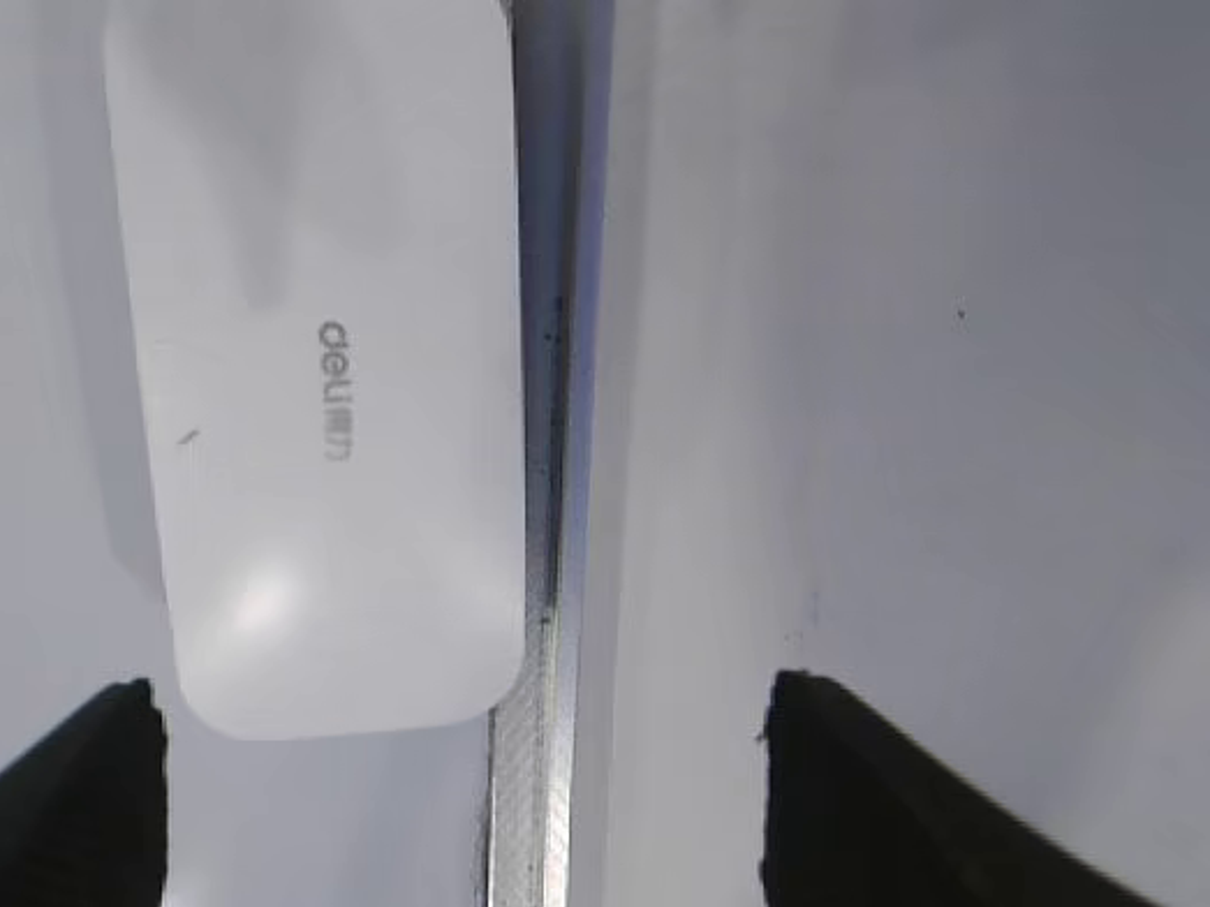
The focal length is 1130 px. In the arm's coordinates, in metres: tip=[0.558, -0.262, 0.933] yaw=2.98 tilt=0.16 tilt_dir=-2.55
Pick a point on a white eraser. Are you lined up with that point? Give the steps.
White eraser: at (318, 149)
Going straight down, the gripper lands at: (407, 543)
Gap right in the image ~ -0.012 m
Gap up in the image ~ 0.061 m
Image right, in the arm's axes = (cos(yaw), sin(yaw)) = (cos(2.98), sin(2.98)) = (-0.987, 0.161)
Image up, in the arm's axes = (-sin(yaw), cos(yaw)) = (-0.161, -0.987)
Move = gap right * image right + gap up * image up = -0.012 * (-0.987, 0.161) + 0.061 * (-0.161, -0.987) = (0.002, -0.062) m
Target = tip + move = (0.558, -0.262) + (0.002, -0.062) = (0.560, -0.324) m
Length of the move = sqrt(0.002**2 + (-0.062)**2) = 0.062 m
Lined up (within 0.02 m)? 0.062 >= 0.02, so no
